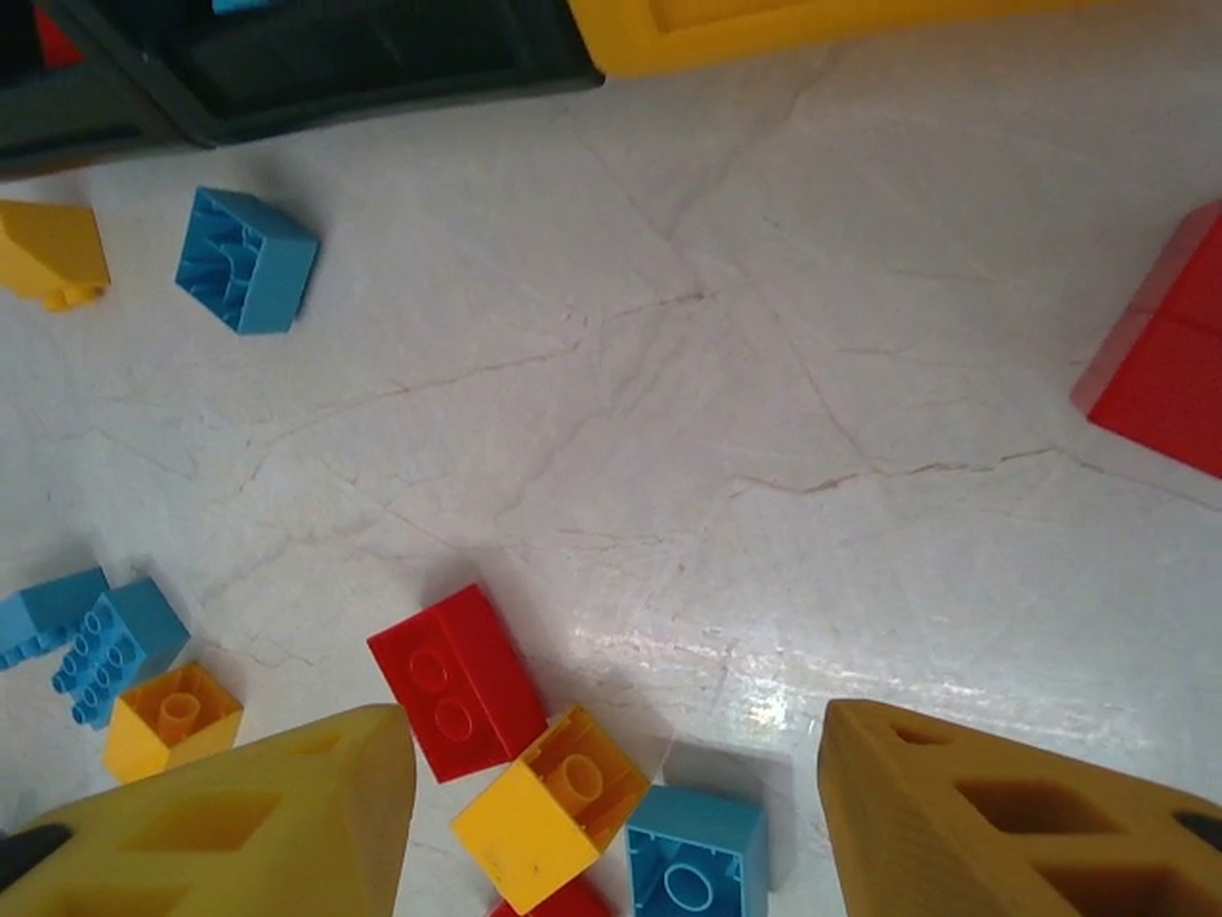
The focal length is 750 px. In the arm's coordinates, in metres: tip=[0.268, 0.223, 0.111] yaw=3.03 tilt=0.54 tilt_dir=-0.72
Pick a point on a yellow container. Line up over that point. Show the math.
Yellow container: at (634, 37)
Where the gripper would land: (793, 544)
Gap right in the picture ≈ -0.022 m
Gap up in the picture ≈ 0.105 m
Picture right, in the arm's axes = (cos(yaw), sin(yaw)) = (cos(3.03), sin(3.03)) = (-0.994, 0.111)
Picture up, in the arm's axes = (-sin(yaw), cos(yaw)) = (-0.111, -0.994)
Move = gap right · picture right + gap up · picture up = -0.022 · (-0.994, 0.111) + 0.105 · (-0.111, -0.994) = (0.010, -0.107) m
Target = tip + move = (0.268, 0.223) + (0.010, -0.107) = (0.278, 0.116) m
Length of the move = √(0.010² + (-0.107)²) = 0.107 m
Lined up before moving (within 0.02 m)? 0.107 ≥ 0.02, so no
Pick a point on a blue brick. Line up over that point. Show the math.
Blue brick: at (697, 845)
Where the gripper would land: (793, 544)
Gap right in the picture ≈ -0.017 m
Gap up in the picture ≈ -0.072 m
Picture right, in the arm's axes = (cos(yaw), sin(yaw)) = (cos(3.03), sin(3.03)) = (-0.994, 0.111)
Picture up, in the arm's axes = (-sin(yaw), cos(yaw)) = (-0.111, -0.994)
Move = gap right · picture right + gap up · picture up = -0.017 · (-0.994, 0.111) + (-0.072) · (-0.111, -0.994) = (0.025, 0.070) m
Target = tip + move = (0.268, 0.223) + (0.025, 0.070) = (0.293, 0.293) m
Length of the move = √(0.025² + 0.070²) = 0.074 m
Lined up before moving (within 0.02 m)? 0.074 ≥ 0.02, so no
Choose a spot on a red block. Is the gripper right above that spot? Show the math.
Red block: at (451, 667)
Where the gripper would land: (793, 544)
Gap right in the picture ≈ -0.091 m
Gap up in the picture ≈ -0.040 m
Picture right, in the arm's axes = (cos(yaw), sin(yaw)) = (cos(3.03), sin(3.03)) = (-0.994, 0.111)
Picture up, in the arm's axes = (-sin(yaw), cos(yaw)) = (-0.111, -0.994)
Move = gap right · picture right + gap up · picture up = -0.091 · (-0.994, 0.111) + (-0.040) · (-0.111, -0.994) = (0.095, 0.030) m
Target = tip + move = (0.268, 0.223) + (0.095, 0.030) = (0.363, 0.253) m
Length of the move = √(0.095² + 0.030²) = 0.100 m
Lined up (within 0.02 m)? 0.100 ≥ 0.02, so no
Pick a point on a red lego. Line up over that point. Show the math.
Red lego: at (1152, 386)
Where the gripper would land: (793, 544)
Gap right in the picture ≈ 0.063 m
Gap up in the picture ≈ 0.041 m
Picture right, in the arm's axes = (cos(yaw), sin(yaw)) = (cos(3.03), sin(3.03)) = (-0.994, 0.111)
Picture up, in the arm's axes = (-sin(yaw), cos(yaw)) = (-0.111, -0.994)
Move = gap right · picture right + gap up · picture up = 0.063 · (-0.994, 0.111) + 0.041 · (-0.111, -0.994) = (-0.067, -0.034) m
Target = tip + move = (0.268, 0.223) + (-0.067, -0.034) = (0.201, 0.189) m
Length of the move = √((-0.067)² + (-0.034)²) = 0.075 m
Lined up before moving (within 0.02 m)? 0.075 ≥ 0.02, so no
